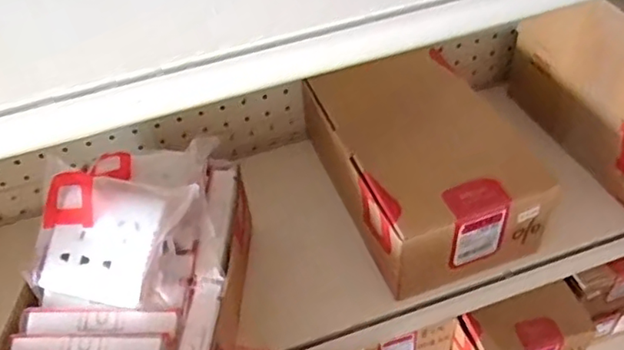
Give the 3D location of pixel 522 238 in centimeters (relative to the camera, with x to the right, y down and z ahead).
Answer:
(20.0, 6.0, 56.8)

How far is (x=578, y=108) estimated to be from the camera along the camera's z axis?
2.115 ft

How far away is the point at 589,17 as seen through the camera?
57.5 centimetres

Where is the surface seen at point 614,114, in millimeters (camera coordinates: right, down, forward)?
(302, -60, 596)

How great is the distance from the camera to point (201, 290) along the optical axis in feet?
1.569

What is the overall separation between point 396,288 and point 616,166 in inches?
10.66

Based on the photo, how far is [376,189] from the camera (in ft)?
1.776

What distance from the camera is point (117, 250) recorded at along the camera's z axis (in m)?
0.477

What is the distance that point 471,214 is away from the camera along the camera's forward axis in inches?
20.26

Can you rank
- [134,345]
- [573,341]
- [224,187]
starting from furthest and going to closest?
[573,341]
[224,187]
[134,345]

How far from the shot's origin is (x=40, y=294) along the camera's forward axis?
19.43 inches

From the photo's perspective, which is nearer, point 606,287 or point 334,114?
point 334,114

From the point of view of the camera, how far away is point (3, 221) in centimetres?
67.7

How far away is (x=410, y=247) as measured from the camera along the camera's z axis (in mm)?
512

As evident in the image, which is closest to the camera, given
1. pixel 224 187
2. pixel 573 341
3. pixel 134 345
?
pixel 134 345

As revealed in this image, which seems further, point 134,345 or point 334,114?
point 334,114

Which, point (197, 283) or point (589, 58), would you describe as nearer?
point (197, 283)

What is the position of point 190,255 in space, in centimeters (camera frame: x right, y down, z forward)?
(-10.4, 6.8, 50.9)

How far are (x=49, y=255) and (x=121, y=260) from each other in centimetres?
6.0

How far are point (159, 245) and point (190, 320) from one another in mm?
64

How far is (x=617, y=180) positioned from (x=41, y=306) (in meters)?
0.567

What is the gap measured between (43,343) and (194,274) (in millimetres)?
124

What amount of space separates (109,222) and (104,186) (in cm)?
3.0
